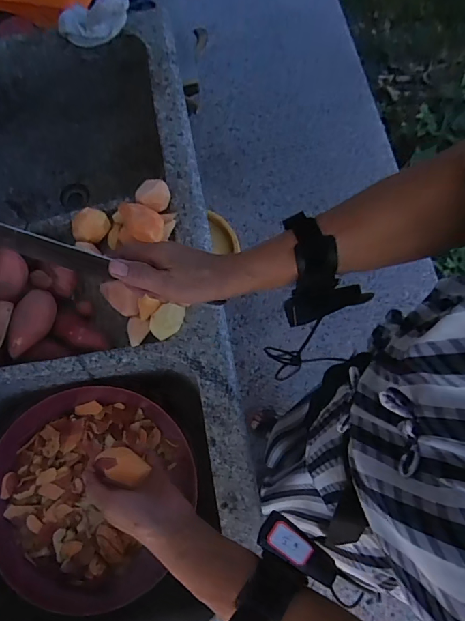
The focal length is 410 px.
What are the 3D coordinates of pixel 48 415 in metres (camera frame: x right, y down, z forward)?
(-0.348, 0.200, 0.700)

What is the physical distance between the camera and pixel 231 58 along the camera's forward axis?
199.9 cm

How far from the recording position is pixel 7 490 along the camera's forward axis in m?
0.623

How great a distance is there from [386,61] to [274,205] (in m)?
1.168

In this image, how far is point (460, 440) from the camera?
0.770 feet

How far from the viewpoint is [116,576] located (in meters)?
0.624

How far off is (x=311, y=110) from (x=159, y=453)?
158.9cm

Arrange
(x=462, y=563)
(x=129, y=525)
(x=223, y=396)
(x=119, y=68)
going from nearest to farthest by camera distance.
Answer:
(x=462, y=563), (x=129, y=525), (x=223, y=396), (x=119, y=68)

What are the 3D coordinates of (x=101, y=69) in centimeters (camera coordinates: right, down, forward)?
(-30.6, -51.9, 98.0)

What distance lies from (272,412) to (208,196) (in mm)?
860

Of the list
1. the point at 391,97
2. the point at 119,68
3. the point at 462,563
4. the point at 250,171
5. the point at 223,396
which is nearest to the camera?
the point at 462,563

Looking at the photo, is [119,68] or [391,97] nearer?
[119,68]

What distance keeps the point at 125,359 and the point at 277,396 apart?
2.784 ft

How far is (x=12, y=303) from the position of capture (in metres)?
0.621

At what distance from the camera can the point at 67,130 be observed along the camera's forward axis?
106.4cm

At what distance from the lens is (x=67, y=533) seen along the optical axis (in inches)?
24.51

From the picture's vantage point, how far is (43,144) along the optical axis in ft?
3.483

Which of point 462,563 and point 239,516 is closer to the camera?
point 462,563

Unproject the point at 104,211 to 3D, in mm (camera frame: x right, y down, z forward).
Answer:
(-235, -167, 741)

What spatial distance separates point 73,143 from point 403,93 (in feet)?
5.817

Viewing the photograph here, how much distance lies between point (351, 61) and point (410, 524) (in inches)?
85.22

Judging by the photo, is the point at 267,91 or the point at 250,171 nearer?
the point at 250,171

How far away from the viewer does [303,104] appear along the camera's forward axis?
1.867m
